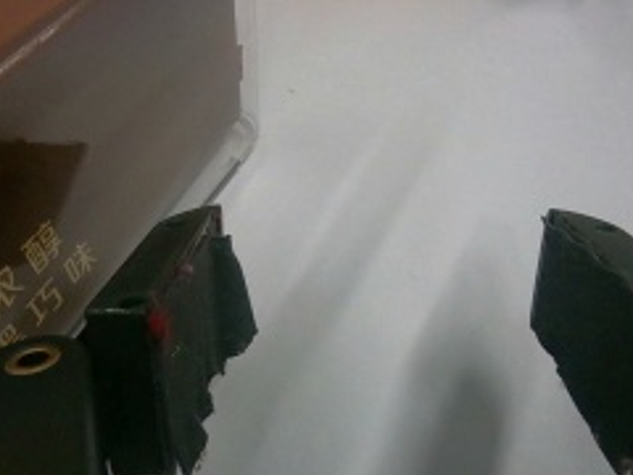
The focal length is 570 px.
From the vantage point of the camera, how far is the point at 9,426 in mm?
55

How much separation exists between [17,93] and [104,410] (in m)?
0.04

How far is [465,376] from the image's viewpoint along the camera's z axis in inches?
4.57

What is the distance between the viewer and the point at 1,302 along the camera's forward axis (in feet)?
0.28

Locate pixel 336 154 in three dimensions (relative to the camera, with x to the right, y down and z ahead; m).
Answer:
(0.005, -0.022, 0.149)

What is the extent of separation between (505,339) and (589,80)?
0.310 feet

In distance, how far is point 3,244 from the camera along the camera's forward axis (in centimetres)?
8.2

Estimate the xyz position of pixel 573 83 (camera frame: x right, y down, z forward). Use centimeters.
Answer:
(7.7, -4.6, 16.9)

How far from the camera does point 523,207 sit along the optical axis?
0.464ft

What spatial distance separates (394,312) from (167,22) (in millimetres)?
73

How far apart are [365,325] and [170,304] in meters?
0.06

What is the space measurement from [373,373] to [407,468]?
1.9 cm

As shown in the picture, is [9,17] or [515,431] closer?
[9,17]

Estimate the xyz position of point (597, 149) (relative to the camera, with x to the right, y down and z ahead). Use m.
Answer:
(0.077, -0.024, 0.154)

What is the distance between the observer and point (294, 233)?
134mm

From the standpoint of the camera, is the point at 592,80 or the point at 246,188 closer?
the point at 246,188

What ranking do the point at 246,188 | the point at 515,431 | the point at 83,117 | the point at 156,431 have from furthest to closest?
the point at 246,188
the point at 515,431
the point at 83,117
the point at 156,431

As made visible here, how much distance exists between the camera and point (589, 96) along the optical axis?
0.17m

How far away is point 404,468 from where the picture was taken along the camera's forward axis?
0.11m

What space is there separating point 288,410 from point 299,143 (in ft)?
0.23

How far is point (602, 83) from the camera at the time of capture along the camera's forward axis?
6.67 inches

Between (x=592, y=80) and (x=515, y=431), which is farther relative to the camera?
(x=592, y=80)

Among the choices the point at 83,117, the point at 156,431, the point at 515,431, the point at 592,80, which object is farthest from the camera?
the point at 592,80
